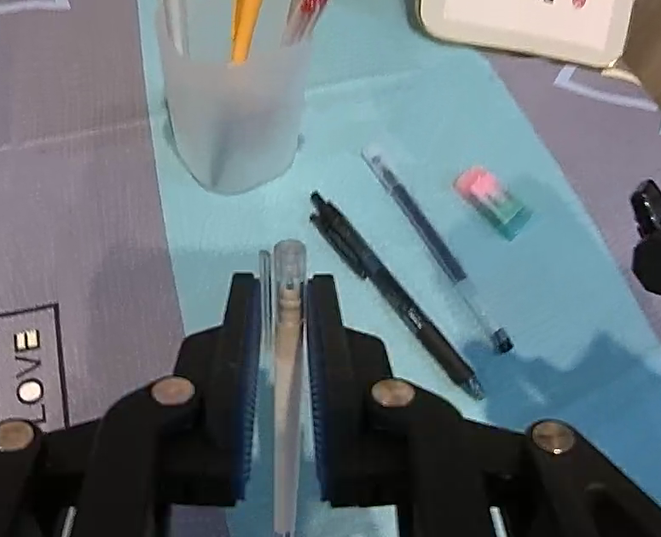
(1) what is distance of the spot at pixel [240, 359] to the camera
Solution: 3.6 in
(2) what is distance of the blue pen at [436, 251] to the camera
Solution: 11.1 in
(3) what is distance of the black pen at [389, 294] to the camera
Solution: 10.4 in
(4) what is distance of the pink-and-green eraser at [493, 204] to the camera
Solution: 11.4 in
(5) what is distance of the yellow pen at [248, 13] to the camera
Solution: 9.2 in
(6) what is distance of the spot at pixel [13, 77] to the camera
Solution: 11.9 in
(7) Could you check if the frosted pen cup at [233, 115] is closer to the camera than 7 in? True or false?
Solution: False
